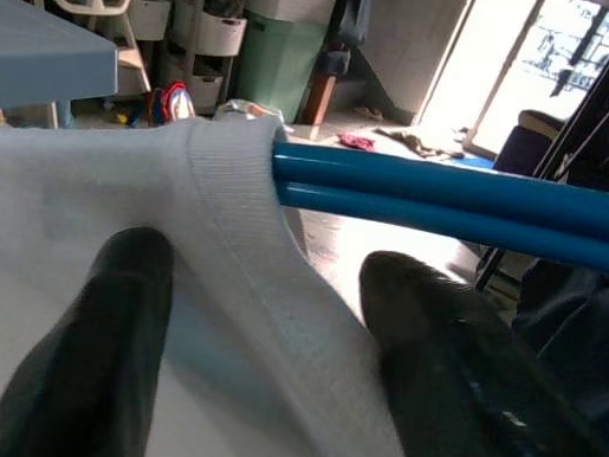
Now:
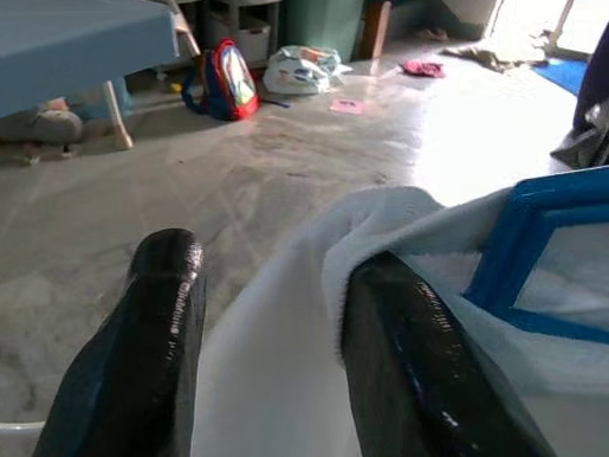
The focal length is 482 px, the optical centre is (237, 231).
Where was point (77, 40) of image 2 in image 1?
[15, 58]
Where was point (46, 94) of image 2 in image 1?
out of view
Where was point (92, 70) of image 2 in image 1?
[26, 89]
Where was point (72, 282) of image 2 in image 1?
out of view
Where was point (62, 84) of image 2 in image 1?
out of view
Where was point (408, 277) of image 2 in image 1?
on the gripper
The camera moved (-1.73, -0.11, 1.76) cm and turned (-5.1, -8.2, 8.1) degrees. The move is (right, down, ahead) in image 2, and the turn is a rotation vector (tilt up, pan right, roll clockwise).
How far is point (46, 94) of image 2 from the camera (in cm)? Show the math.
Match in image 1: out of view, so can't triangulate
Depth by eye: about 38.8 cm
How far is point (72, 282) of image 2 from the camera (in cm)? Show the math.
Match in image 1: out of view, so can't triangulate
Depth by eye: about 117.3 cm
